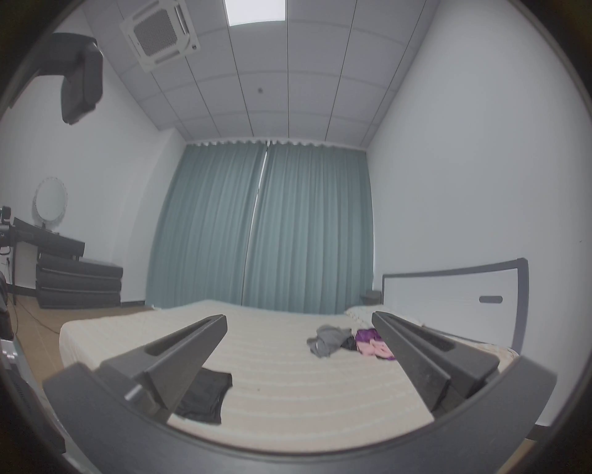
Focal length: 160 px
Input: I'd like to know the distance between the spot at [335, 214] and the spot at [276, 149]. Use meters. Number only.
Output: 1.5
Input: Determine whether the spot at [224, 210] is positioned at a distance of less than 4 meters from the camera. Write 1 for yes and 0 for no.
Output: 1
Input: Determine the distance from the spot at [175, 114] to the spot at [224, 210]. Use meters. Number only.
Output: 1.9
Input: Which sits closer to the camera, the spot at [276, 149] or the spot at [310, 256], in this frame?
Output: spot at [310, 256]
